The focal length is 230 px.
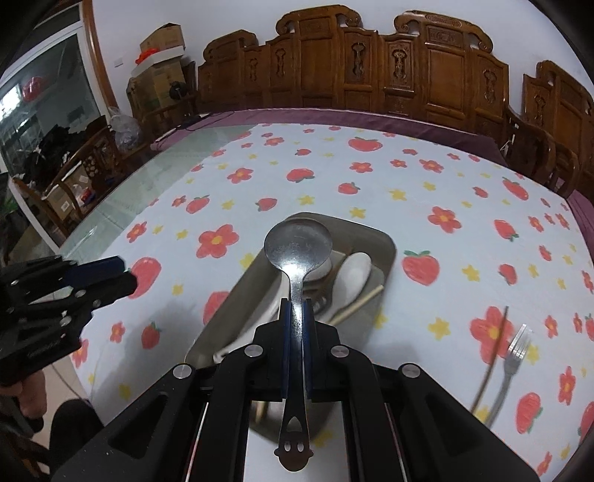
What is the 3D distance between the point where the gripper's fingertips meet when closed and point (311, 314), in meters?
0.025

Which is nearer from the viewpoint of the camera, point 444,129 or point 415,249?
point 415,249

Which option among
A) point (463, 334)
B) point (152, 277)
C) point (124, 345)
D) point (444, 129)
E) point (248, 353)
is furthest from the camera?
point (444, 129)

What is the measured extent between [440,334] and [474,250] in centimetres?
14.3

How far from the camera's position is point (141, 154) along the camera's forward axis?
135.2 centimetres

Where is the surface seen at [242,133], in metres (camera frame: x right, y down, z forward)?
(-0.168, -0.365, 0.637)

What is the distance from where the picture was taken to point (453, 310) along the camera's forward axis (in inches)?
7.92

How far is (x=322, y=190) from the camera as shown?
0.368 metres

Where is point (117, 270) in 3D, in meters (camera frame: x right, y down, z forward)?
(-0.141, 0.016, 0.140)

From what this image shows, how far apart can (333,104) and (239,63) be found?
77.2cm

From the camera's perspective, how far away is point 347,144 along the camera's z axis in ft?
1.570

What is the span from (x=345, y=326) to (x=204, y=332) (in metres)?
0.132

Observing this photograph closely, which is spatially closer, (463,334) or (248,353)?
(248,353)

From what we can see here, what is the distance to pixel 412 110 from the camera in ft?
2.880

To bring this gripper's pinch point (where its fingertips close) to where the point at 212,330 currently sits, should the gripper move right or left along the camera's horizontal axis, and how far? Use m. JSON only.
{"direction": "left", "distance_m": 0.074}

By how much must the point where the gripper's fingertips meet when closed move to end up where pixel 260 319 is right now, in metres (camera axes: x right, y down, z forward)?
(-0.038, 0.036, 0.100)

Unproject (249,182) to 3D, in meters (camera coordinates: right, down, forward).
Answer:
(-0.088, -0.129, 0.419)

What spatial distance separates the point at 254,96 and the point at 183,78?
776 mm

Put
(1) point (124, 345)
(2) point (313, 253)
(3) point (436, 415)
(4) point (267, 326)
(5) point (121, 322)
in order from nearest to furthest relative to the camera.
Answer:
1. (3) point (436, 415)
2. (4) point (267, 326)
3. (2) point (313, 253)
4. (1) point (124, 345)
5. (5) point (121, 322)

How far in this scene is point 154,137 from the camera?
1337mm

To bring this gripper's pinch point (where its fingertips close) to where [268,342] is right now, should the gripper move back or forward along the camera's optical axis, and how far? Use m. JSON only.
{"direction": "back", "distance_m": 0.041}

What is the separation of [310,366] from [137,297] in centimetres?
31.1

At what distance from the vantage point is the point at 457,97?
0.705m

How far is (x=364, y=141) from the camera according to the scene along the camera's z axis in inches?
19.03

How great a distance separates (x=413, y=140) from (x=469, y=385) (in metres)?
0.541

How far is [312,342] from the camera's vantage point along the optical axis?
3.42 inches

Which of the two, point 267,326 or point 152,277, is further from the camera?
point 152,277
